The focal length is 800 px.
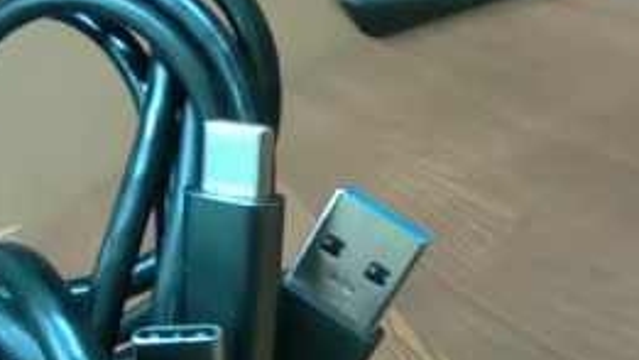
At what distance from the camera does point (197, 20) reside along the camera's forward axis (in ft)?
0.371

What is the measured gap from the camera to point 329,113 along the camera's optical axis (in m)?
0.925

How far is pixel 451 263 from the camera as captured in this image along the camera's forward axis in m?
0.616

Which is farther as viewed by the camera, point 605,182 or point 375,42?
point 375,42

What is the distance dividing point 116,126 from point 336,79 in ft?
0.922

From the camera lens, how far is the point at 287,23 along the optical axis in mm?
1027

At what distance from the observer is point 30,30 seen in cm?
90.2

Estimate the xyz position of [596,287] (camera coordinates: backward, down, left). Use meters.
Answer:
(-0.541, 0.071, -0.177)

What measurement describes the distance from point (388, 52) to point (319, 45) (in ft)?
0.305

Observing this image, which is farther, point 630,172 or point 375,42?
point 375,42

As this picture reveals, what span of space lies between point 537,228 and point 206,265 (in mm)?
549

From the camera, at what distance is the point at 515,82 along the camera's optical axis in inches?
32.51

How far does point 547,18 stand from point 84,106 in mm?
545

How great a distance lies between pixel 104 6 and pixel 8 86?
86.5cm

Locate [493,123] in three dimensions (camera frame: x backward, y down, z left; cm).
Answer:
(-77.1, -5.2, -15.8)

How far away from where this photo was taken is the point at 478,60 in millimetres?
896

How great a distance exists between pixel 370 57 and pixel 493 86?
0.740 ft

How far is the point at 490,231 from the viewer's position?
24.88 inches

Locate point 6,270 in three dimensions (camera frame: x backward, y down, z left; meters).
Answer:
(-0.088, 0.010, 0.036)

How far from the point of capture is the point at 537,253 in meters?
0.590
